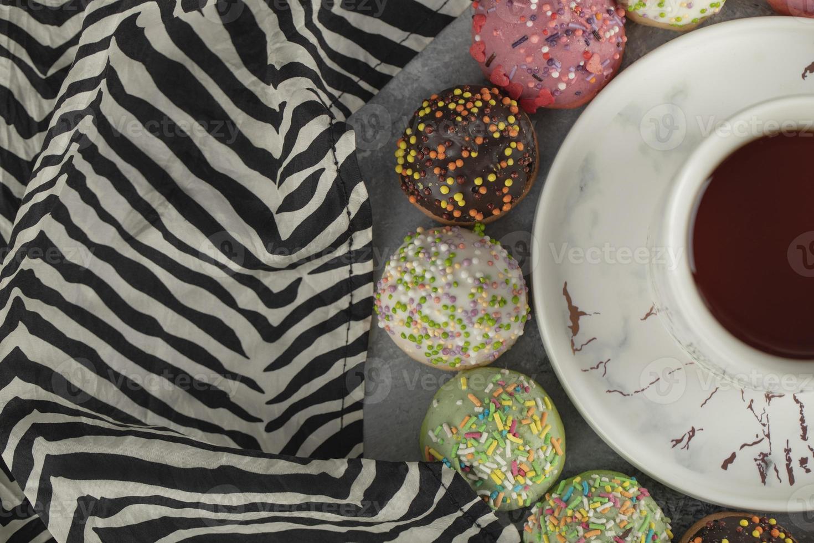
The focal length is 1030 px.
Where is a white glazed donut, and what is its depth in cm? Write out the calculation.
Pixel: (453, 298)
Edges: (381, 278), (524, 319)
Size in pixels = sqrt((524 - 381)^2 + (319 - 278)^2) = 149 px
True size: about 4.6 cm
Distance from the camera = focal length * true size / size in pixels = 1030 * 4.6 / 149 = 31.8 cm
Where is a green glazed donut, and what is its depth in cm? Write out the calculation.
Pixel: (496, 435)
Edges: (441, 388), (552, 483)
Size in pixels = sqrt((552 - 441)^2 + (483 - 388)^2) = 146 px
True size: about 4.5 cm
Distance from the camera = focal length * true size / size in pixels = 1030 * 4.5 / 146 = 31.7 cm
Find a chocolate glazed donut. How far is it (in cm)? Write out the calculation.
Pixel: (467, 154)
Edges: (408, 197), (527, 116)
Size in pixels = sqrt((527 - 408)^2 + (197 - 116)^2) = 144 px
True size: about 4.4 cm
Distance from the camera = focal length * true size / size in pixels = 1030 * 4.4 / 144 = 31.5 cm
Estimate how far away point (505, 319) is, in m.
0.32
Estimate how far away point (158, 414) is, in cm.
33.8
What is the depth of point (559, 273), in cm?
31.4
